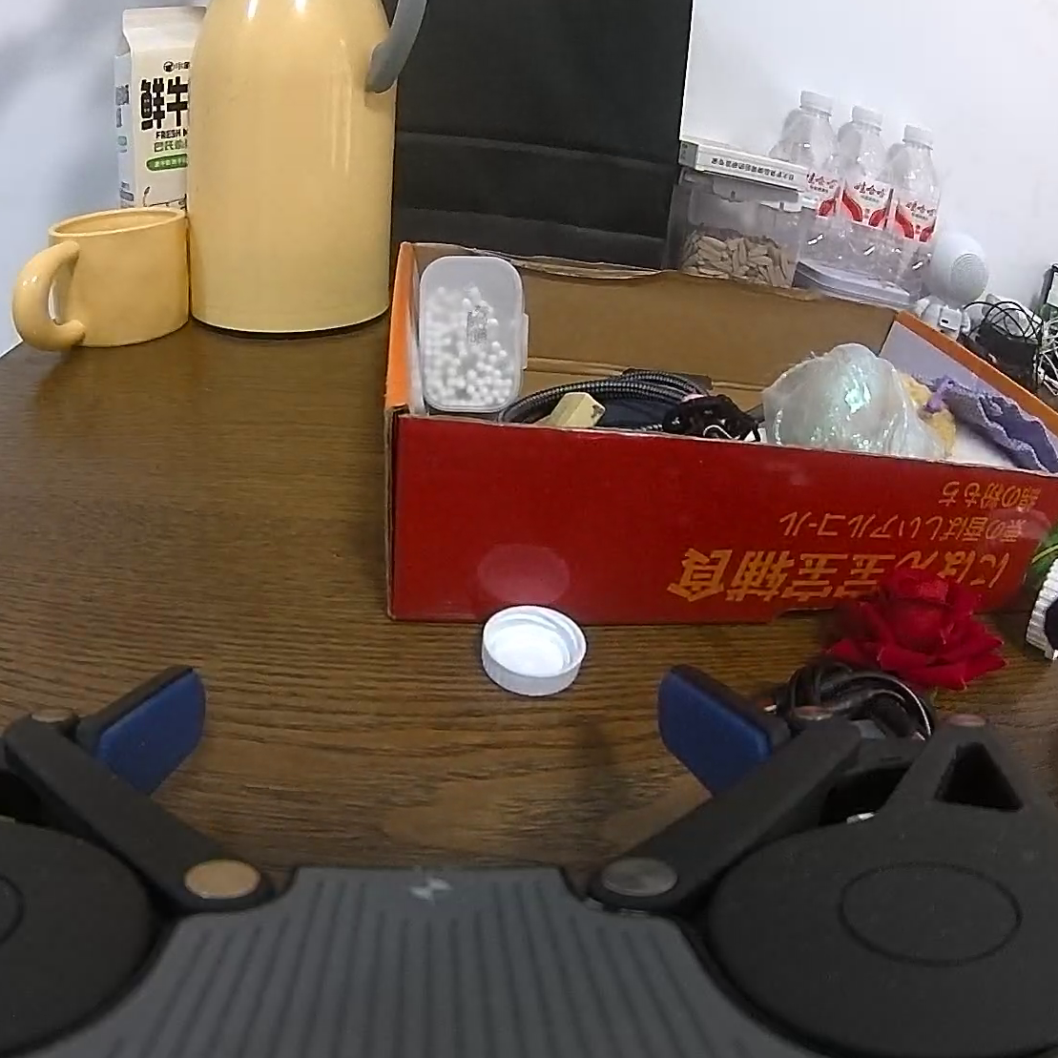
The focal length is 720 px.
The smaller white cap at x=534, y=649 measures 1.2 inches across.
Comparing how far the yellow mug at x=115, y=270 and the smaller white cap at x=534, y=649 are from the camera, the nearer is the smaller white cap.
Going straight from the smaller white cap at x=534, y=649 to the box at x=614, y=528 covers 1.6 inches.
